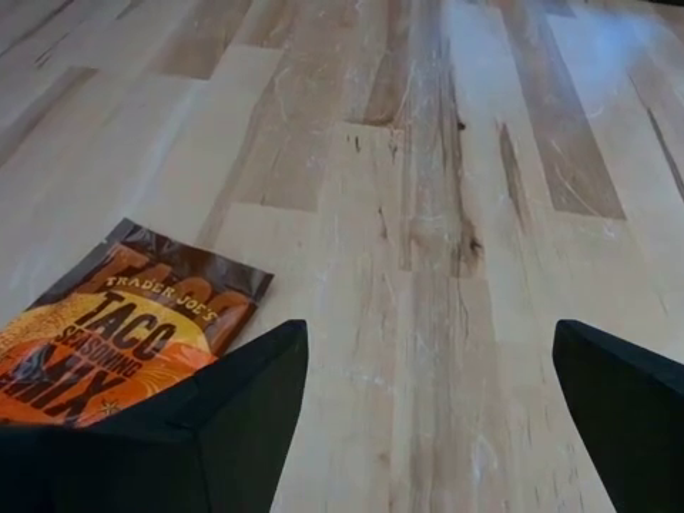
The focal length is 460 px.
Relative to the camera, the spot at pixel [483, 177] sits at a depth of 0.269 m.
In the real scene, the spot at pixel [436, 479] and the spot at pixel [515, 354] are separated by 0.065 m, point to point.
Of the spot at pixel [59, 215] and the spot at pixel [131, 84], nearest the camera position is the spot at pixel [59, 215].
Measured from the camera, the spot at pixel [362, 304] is 0.207 m away.
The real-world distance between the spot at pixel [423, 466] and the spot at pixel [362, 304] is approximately 0.073 m.
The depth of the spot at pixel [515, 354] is 0.194 m.
